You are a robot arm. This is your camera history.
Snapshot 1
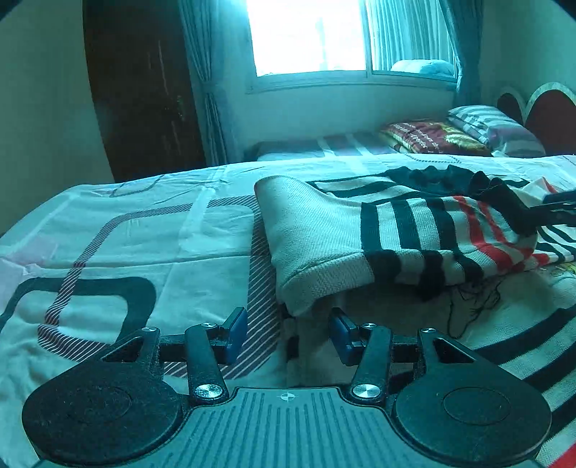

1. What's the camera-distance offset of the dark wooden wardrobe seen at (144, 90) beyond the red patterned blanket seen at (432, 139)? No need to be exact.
11 inches
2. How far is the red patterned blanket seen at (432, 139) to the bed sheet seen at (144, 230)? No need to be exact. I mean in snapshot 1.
56 inches
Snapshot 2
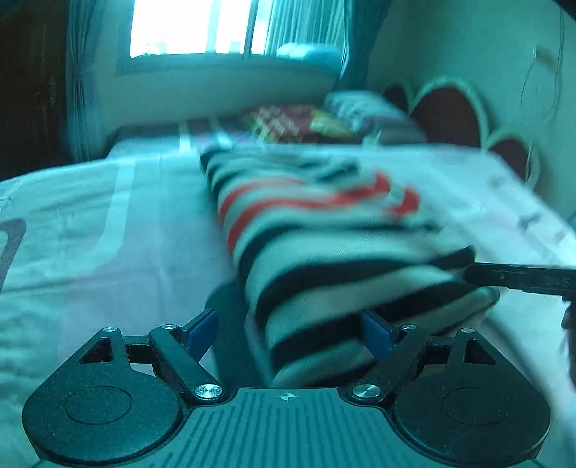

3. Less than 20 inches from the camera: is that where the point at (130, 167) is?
Yes
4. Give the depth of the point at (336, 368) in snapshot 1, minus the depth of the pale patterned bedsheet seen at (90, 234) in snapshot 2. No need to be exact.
-3 inches
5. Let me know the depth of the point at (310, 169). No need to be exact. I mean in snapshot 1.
16 inches
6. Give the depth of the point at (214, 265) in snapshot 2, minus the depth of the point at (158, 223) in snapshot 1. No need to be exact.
-3 inches
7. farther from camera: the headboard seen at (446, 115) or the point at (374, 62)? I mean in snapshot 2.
The point at (374, 62)
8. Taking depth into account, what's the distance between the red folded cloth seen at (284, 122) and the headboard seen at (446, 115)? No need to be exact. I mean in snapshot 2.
45 inches
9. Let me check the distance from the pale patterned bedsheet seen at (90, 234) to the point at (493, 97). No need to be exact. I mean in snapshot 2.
76 inches
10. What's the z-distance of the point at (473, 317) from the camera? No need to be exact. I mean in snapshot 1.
6 inches
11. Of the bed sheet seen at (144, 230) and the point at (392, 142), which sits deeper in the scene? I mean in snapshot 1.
The point at (392, 142)
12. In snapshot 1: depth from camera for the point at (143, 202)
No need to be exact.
15 inches
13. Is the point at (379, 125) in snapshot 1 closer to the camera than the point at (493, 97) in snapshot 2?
No
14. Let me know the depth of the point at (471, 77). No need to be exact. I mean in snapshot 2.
47 inches
